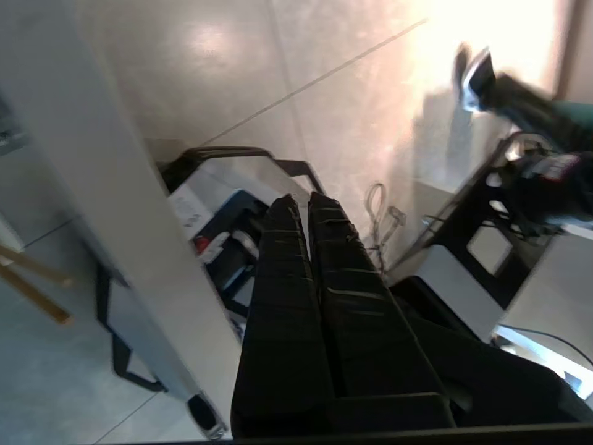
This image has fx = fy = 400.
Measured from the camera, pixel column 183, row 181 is 705 millimeters away.
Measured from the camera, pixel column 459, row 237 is 513 millimeters away.
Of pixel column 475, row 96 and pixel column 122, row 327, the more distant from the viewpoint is pixel column 475, row 96.
